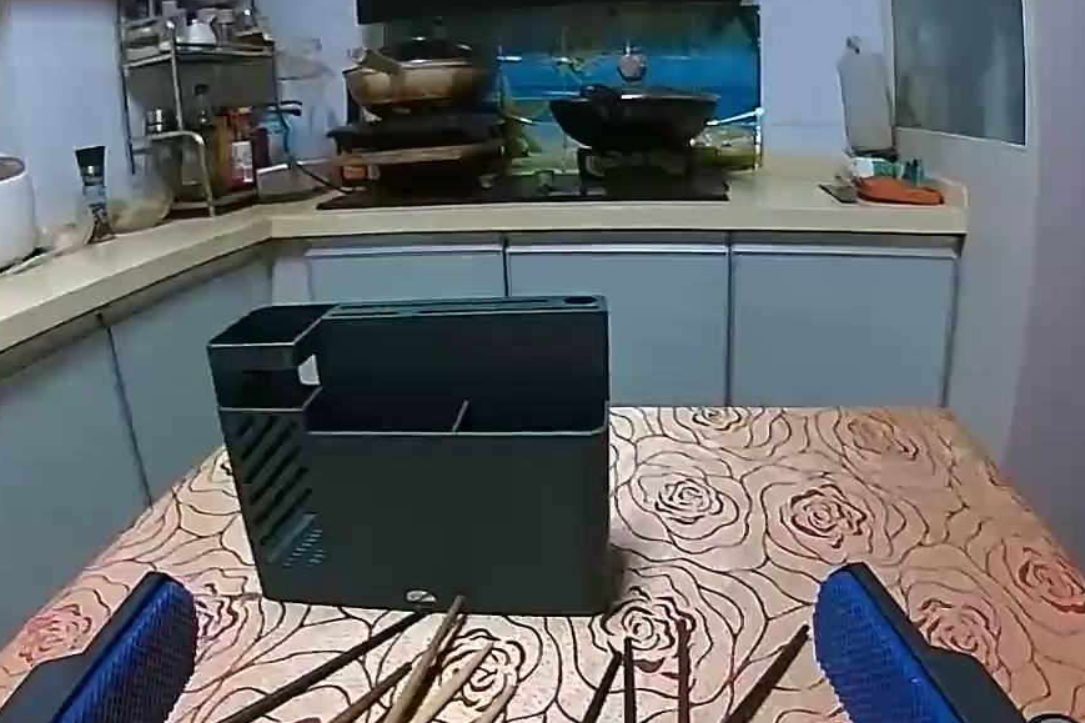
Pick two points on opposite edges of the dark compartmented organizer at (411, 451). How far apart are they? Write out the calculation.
Real span ~ 17.0 cm
Opposite edges: (407, 302), (412, 604)
Apparent span = sqrt((412 - 407)**2 + (604 - 302)**2) = 302 px
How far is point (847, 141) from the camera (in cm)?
153.6
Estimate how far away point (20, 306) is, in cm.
80.7
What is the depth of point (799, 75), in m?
1.524
